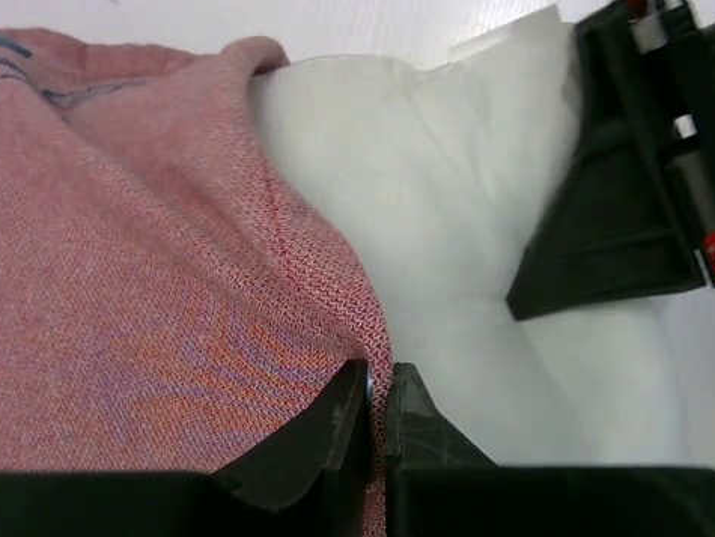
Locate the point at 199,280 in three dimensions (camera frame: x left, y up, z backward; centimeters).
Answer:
(4.7, -0.4, -18.1)

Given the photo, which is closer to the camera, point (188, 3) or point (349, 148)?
point (349, 148)

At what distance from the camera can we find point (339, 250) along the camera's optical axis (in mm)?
153

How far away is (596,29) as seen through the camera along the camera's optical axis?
7.02 inches

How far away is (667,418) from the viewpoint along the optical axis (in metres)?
0.206

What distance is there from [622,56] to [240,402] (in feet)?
0.507

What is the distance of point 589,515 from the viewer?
31mm

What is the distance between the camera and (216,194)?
0.168 meters

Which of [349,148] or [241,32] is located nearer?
[349,148]

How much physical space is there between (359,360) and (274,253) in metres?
0.037

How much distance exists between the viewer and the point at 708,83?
167mm

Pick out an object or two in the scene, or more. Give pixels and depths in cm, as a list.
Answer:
- pillow [416, 182]: 19.5 cm
- hem [375, 385]: 13.5 cm
- red weave [113, 286]: 19.0 cm

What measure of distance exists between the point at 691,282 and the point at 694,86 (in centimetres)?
6.5

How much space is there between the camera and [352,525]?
4.24 inches

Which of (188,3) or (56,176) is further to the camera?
(188,3)

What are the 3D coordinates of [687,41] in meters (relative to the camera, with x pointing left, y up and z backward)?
(-0.094, 0.065, -0.164)

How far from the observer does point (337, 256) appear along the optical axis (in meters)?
0.152
